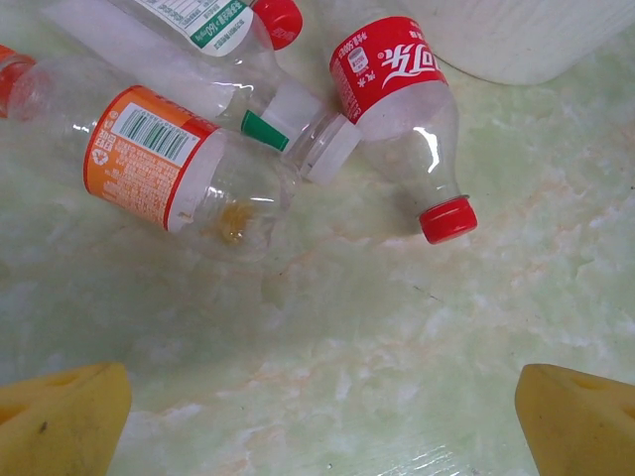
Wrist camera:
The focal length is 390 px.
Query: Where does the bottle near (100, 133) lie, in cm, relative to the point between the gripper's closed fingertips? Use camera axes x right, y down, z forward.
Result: (-9.1, -7.3, 6.6)
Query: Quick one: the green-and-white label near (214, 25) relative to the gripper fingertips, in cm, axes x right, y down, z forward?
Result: (-5.3, -13.7, 9.9)
